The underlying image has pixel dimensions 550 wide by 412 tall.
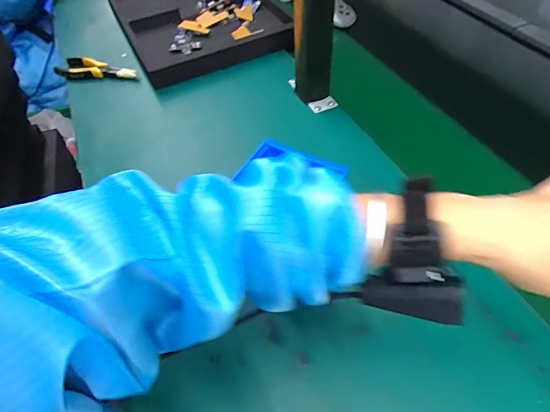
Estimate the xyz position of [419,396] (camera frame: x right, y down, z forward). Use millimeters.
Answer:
(127, 167, 335)

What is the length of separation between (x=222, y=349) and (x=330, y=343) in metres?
0.104

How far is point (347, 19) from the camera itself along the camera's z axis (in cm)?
77.6

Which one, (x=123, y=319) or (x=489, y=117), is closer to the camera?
(x=123, y=319)

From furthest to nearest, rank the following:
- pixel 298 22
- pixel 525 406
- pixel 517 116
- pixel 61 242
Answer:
pixel 517 116 > pixel 298 22 > pixel 525 406 > pixel 61 242

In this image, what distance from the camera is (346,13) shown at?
773 millimetres

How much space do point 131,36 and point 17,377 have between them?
722 mm

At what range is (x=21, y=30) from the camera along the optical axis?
0.869 m

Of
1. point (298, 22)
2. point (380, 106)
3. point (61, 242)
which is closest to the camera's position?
point (61, 242)

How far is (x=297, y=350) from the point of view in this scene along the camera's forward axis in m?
0.369

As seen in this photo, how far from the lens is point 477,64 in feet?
3.358

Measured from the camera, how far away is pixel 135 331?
236 mm

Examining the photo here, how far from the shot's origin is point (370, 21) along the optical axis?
0.823m

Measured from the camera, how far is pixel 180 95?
640 millimetres

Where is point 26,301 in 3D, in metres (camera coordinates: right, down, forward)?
(-0.118, 0.045, 0.181)

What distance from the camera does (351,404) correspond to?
34.5 centimetres

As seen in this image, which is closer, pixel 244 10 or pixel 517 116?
pixel 244 10

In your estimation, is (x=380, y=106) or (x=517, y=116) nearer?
(x=380, y=106)

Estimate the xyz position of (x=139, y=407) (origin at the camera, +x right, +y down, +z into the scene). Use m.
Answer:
(-0.121, 0.180, 0.341)

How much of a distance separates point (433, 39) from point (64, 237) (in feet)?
3.233

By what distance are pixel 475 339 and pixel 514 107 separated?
1000 mm

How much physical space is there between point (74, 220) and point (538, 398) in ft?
1.268

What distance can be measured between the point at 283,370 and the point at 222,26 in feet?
2.158
